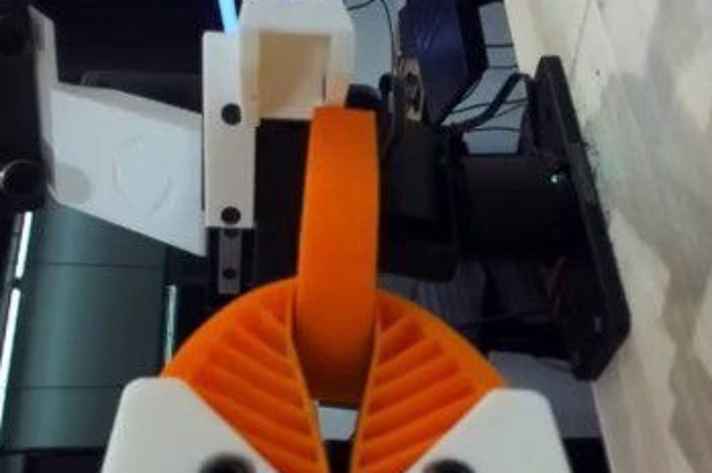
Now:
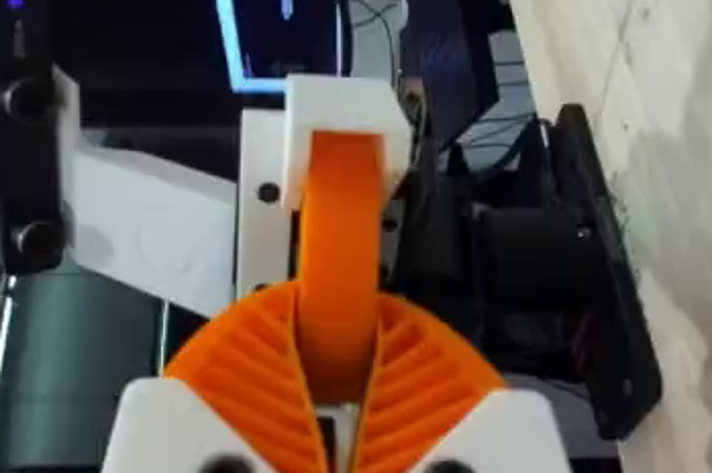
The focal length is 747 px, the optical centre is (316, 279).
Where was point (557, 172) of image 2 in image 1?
[536, 122]
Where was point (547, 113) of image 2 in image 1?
[527, 67]
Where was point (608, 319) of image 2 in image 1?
[581, 259]
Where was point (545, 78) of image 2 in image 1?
[527, 33]
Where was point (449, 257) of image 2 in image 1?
[424, 200]
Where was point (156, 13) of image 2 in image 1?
[157, 0]
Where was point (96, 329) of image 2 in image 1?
[102, 316]
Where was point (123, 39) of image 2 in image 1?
[125, 27]
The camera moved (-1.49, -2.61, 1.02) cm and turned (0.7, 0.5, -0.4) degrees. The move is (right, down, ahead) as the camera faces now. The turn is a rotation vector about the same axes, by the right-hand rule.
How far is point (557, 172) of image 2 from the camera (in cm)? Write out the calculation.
In image 1: (536, 122)
Lens distortion: small
Without the rotation = (536, 122) rotated by (-0.7, -0.5, 0.4) degrees = (529, 133)
Shift in y = 133 − 172 = -39 px
Pixels from centre = 133 − 279 = -146 px
Depth = (focal length × move down − pixels from centre × move ahead) ÷ shift = (747 × (-2.61) − (-146) × 1.02) ÷ (-39) = (-1949.67 − (-148.92)) ÷ (-39) = -1800.75 ÷ (-39) = 46.2 cm
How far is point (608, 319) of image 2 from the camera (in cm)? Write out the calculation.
In image 1: (581, 259)
Lens distortion: small
Without the rotation = (581, 259) rotated by (-0.7, -0.5, 0.4) degrees = (574, 270)
Shift in y = 270 − 319 = -49 px
Pixels from centre = 270 − 279 = -9 px
Depth = (focal length × move down − pixels from centre × move ahead) ÷ shift = (747 × (-2.61) − (-9) × 1.02) ÷ (-49) = (-1949.67 − (-9.18)) ÷ (-49) = -1940.49 ÷ (-49) = 39.6 cm
